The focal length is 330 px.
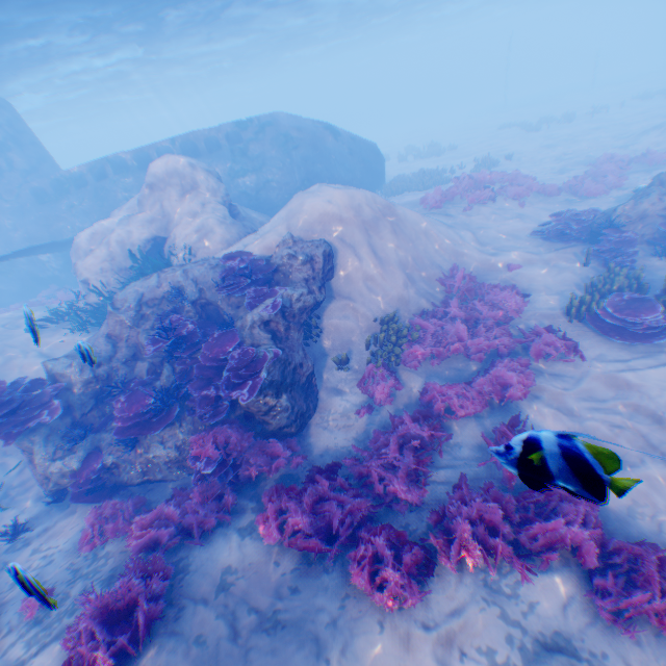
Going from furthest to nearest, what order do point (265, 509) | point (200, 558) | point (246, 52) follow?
point (246, 52) > point (265, 509) > point (200, 558)

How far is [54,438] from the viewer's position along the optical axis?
776 cm

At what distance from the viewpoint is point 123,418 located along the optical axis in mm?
7129

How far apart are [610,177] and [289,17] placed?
27180mm

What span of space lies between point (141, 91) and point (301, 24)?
2336cm

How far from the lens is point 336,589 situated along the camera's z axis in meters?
4.79

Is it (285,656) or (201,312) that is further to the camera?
(201,312)

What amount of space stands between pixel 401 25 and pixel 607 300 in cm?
5322

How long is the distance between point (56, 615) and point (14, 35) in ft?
86.7

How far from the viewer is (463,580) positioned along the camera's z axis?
466 cm

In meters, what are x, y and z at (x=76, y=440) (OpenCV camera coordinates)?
(-5.78, 2.43, 7.50)

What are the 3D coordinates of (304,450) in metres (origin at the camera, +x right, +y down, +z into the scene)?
(-0.65, 2.66, 7.58)

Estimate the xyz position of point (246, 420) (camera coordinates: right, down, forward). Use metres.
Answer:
(-1.96, 1.98, 7.50)

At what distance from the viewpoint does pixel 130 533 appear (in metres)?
6.05

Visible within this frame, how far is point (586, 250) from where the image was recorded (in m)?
11.6

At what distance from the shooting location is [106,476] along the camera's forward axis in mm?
7504

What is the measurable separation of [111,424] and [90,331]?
227 inches

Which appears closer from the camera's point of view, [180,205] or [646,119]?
[180,205]

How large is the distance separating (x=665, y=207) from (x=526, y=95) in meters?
67.5

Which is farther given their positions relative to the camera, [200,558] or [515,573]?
[200,558]

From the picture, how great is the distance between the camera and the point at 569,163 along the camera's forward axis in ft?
68.3

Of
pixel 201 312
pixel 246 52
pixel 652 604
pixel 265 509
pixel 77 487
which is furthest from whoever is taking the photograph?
pixel 246 52

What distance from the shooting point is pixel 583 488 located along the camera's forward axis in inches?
81.8
